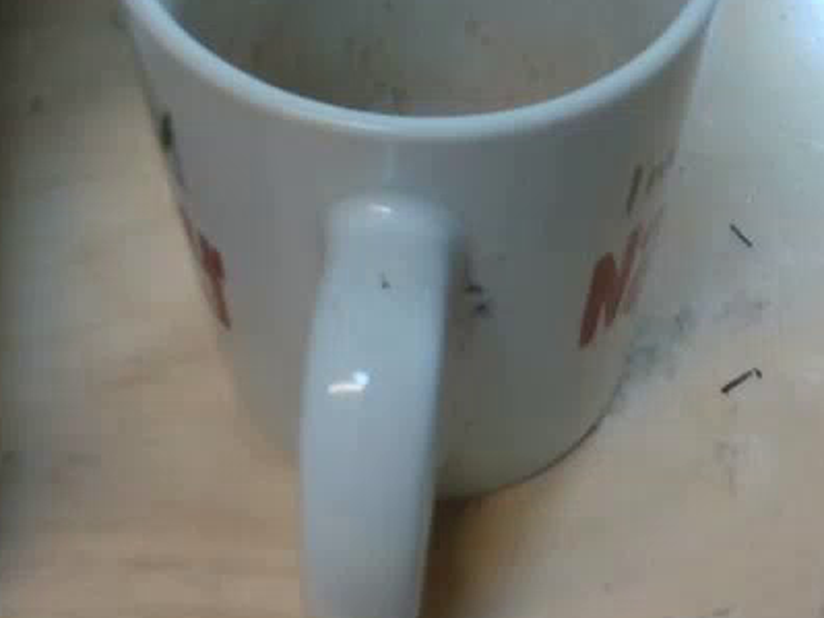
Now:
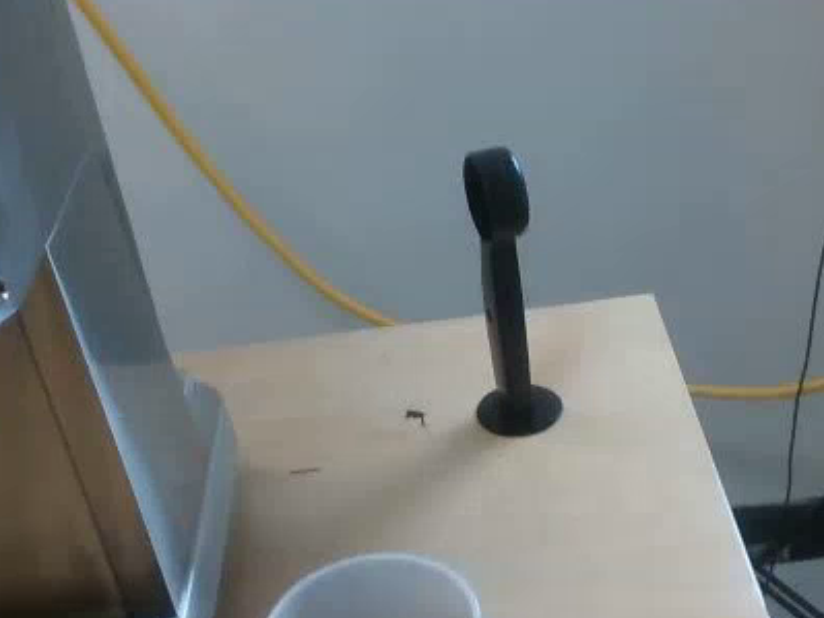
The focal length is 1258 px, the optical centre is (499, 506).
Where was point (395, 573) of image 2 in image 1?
out of view
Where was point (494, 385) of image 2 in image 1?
out of view
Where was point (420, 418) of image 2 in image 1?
out of view
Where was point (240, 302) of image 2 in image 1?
out of view
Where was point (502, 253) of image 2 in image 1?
out of view
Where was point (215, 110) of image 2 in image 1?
out of view
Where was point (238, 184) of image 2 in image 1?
out of view
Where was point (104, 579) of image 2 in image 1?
out of view
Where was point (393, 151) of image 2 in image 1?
out of view
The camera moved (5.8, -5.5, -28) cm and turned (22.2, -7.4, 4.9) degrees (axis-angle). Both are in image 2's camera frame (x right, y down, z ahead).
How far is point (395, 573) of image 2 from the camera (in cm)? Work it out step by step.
Same point in image 1: out of view, so can't triangulate
Depth ≈ 49.9 cm
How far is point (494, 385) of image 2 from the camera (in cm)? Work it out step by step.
Same point in image 1: out of view, so can't triangulate
Depth ≈ 75.9 cm
